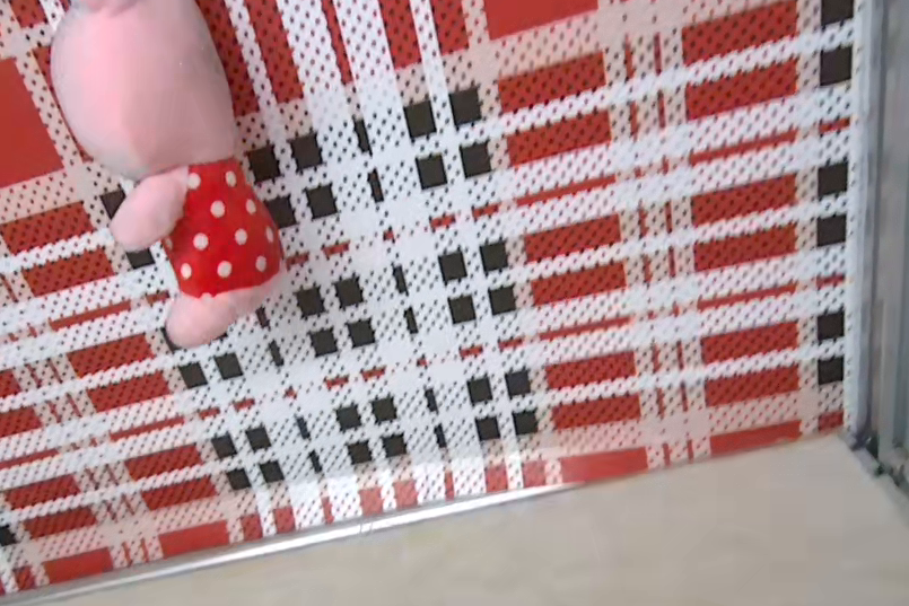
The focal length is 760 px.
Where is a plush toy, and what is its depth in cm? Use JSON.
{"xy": [136, 71], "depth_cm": 38.9}
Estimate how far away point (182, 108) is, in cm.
40.1
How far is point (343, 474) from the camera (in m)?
0.64
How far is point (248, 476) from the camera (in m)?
0.64
